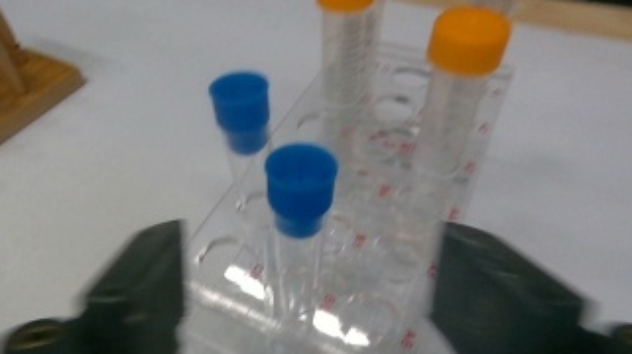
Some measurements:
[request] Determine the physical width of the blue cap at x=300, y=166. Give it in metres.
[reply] approx. 0.014 metres
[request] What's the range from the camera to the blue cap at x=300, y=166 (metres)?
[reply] approx. 0.095 metres
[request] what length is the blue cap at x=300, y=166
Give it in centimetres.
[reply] approx. 2.2 centimetres
